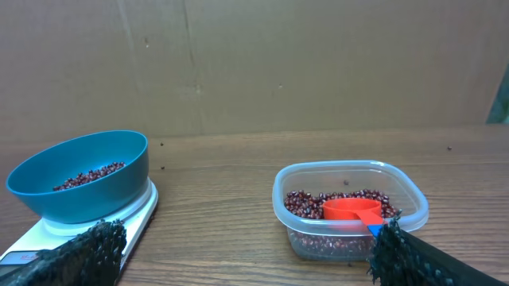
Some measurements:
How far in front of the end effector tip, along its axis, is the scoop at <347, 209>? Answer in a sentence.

Along the gripper's pointing direction, the scoop at <347, 209> lies ahead of the fingertips by 16.3 cm.

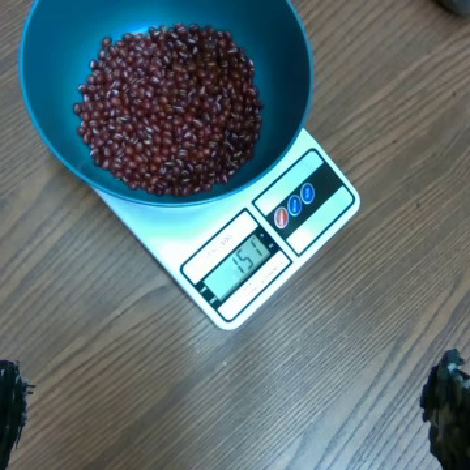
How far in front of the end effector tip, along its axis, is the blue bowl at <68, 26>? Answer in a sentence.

Along the gripper's pointing direction, the blue bowl at <68, 26> lies ahead of the fingertips by 22.4 cm.

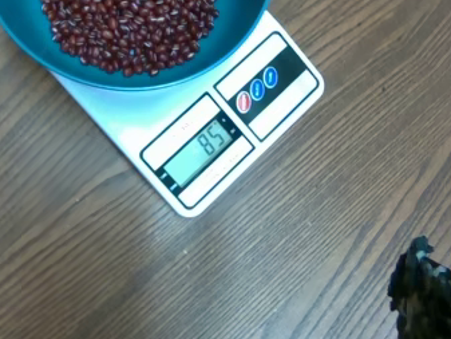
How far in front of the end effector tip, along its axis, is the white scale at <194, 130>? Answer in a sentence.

Along the gripper's pointing direction, the white scale at <194, 130> lies ahead of the fingertips by 20.8 cm.

